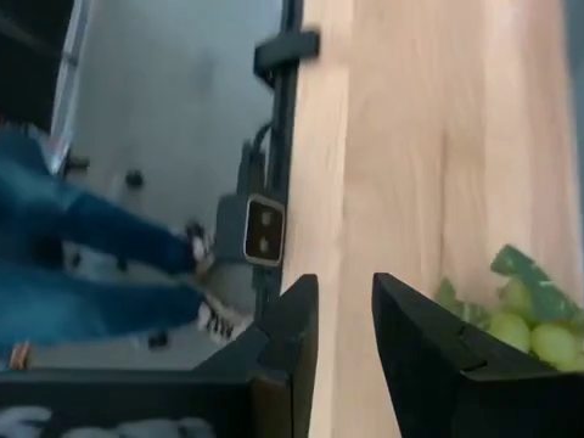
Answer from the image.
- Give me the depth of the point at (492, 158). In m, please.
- Approx. 0.244 m
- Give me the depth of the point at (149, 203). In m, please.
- Approx. 1.538 m
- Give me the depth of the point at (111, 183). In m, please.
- Approx. 1.659 m
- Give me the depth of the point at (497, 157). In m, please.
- Approx. 0.242 m
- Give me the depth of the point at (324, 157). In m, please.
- Approx. 0.296 m
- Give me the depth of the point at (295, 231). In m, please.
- Approx. 0.294 m
